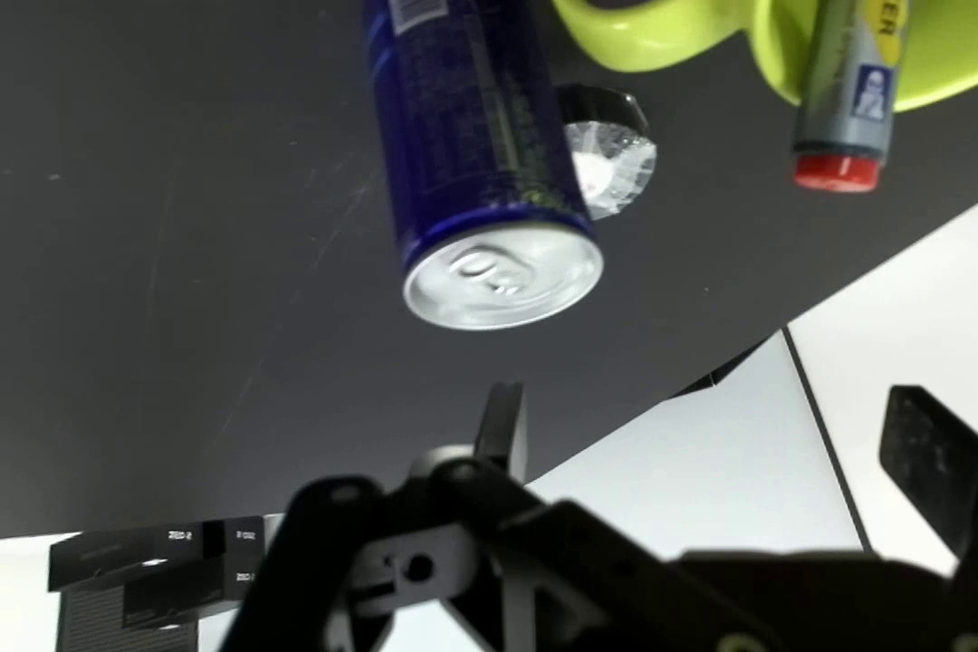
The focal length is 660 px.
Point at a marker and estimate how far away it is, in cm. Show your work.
Pixel: (846, 90)
Edge pixels: (803, 87), (895, 99)
Size in the image = sqrt((895 - 803)**2 + (99 - 87)**2) = 93 px
Real size ~ 1.9 cm
Distance = focal length * real size / size in the image = 660 * 1.9 / 93 = 13.5 cm
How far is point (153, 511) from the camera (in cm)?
65.1
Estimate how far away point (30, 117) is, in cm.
22.5
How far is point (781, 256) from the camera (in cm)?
45.0
